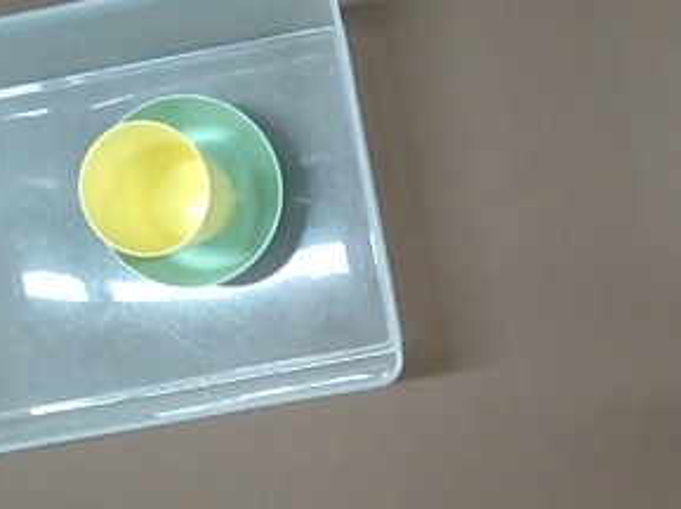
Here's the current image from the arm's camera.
Prompt: How far from the camera would you say the point at column 632, row 109 is? No need to be exact.
Response: Around 59 cm

Prompt: Camera distance of the point at column 364, row 314? No need to be exact.
Response: Around 61 cm

Prompt: Straight-line distance, the point at column 422, row 432 to the point at column 364, row 314? No need to be exact.
Response: Around 9 cm

Prompt: Would you say the point at column 422, row 432 sits under 140 cm away from the camera?
Response: Yep

